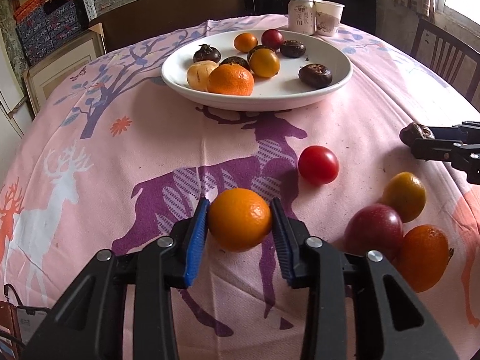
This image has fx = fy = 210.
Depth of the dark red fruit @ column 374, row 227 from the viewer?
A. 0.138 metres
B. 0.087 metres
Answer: B.
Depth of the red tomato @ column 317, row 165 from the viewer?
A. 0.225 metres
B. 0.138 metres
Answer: B.
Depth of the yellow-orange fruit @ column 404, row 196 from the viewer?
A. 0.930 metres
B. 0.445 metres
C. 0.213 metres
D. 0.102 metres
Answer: D.
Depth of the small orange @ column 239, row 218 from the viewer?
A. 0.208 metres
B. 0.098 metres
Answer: B.
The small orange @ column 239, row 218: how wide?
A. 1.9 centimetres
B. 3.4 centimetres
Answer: B.
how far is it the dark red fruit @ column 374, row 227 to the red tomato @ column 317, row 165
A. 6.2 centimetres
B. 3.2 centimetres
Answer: A.
